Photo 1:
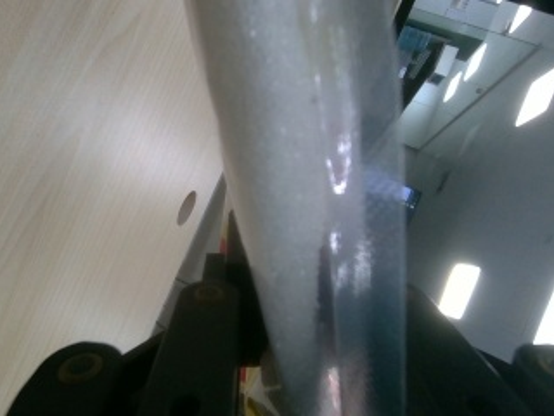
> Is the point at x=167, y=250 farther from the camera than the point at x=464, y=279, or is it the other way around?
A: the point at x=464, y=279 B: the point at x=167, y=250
A
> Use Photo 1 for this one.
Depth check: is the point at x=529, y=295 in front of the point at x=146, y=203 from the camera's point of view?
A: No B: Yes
A
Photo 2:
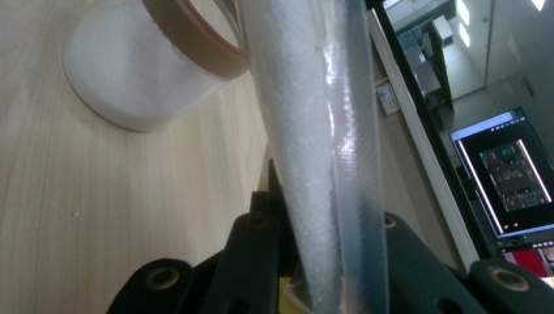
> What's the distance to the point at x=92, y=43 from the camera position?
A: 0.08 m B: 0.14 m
B
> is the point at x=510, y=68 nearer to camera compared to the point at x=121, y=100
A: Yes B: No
B
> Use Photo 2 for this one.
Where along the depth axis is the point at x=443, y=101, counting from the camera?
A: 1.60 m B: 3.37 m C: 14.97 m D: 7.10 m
B
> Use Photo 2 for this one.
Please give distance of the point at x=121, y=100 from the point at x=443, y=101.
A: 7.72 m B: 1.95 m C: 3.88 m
C
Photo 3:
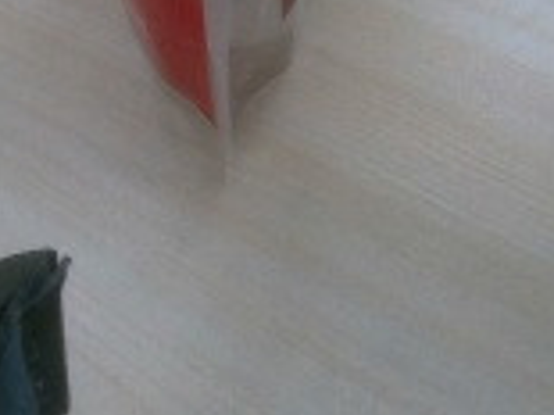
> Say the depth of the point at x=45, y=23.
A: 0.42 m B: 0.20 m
B
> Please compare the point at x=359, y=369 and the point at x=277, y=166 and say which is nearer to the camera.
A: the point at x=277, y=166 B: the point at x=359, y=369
B
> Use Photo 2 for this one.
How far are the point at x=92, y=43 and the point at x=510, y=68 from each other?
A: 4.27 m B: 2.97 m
A
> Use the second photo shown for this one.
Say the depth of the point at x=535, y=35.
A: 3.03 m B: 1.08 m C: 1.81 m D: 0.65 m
A
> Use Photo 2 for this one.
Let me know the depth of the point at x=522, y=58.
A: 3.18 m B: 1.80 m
A
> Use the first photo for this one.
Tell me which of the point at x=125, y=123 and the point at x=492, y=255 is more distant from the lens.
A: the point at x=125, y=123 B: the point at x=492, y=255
B
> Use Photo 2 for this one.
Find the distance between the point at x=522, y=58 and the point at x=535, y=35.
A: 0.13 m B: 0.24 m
B
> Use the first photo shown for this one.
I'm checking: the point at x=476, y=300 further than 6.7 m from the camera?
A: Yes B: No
B
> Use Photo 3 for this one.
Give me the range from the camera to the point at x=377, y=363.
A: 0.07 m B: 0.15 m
B
